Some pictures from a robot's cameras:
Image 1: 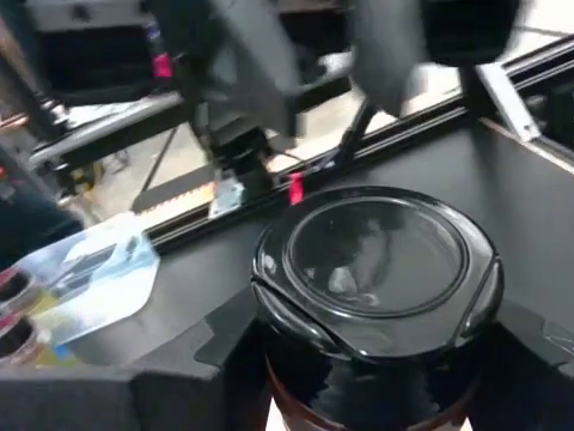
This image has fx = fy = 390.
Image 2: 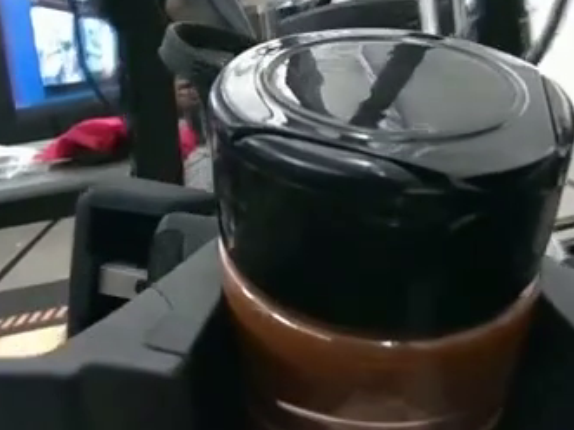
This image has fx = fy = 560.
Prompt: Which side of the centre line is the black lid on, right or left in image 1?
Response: right

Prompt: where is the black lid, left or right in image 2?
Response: right

